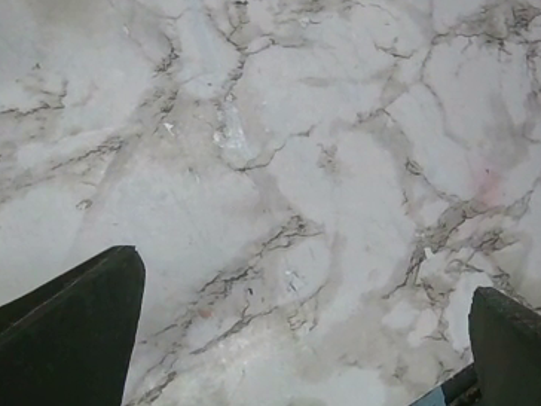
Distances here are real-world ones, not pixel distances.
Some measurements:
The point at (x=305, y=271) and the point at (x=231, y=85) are 0.098 m apart.
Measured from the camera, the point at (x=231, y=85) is 0.287 m away.
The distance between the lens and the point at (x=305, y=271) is 0.290 m.
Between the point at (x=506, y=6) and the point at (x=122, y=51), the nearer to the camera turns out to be the point at (x=122, y=51).
